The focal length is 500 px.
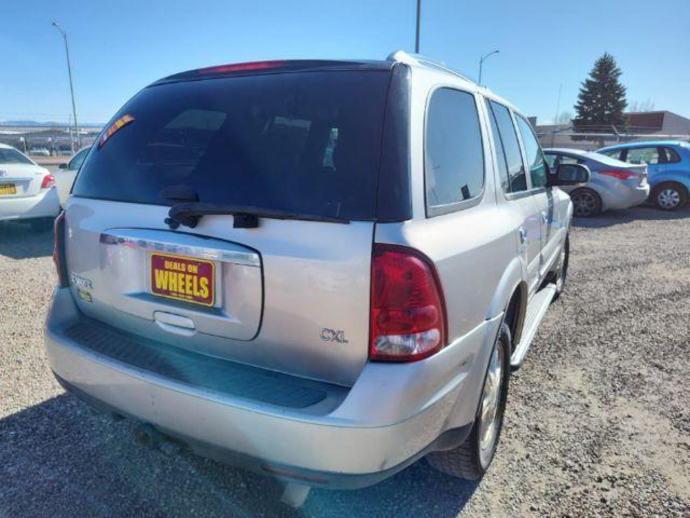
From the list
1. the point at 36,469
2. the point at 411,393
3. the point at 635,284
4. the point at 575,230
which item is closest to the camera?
the point at 411,393

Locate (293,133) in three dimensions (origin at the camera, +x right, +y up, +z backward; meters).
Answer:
(-0.20, 0.49, -1.97)

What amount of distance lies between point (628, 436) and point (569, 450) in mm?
430

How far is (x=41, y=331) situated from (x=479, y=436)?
137 inches

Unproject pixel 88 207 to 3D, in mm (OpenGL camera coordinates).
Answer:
(-1159, 233, -2273)

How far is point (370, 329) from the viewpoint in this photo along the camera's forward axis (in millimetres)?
1674

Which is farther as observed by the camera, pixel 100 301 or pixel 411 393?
pixel 100 301

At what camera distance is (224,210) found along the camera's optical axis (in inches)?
71.5

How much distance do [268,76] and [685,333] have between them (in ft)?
14.4

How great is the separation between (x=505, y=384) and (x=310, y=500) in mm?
1180

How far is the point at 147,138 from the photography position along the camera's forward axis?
2.32 meters

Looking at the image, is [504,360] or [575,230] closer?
[504,360]

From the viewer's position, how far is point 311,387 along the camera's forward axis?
176 centimetres

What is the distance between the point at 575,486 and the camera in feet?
8.04

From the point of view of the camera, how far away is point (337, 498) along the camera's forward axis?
2.35 meters

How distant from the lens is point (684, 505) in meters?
2.35

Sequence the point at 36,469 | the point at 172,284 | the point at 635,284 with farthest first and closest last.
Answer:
the point at 635,284
the point at 36,469
the point at 172,284

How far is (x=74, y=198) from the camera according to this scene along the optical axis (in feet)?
7.86

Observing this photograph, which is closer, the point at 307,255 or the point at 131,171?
the point at 307,255

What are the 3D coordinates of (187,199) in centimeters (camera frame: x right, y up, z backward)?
(-60, 23, -192)

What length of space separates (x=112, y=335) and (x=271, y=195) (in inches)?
40.3

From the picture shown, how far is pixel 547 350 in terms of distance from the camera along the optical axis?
4.08 metres

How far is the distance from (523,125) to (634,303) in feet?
8.48
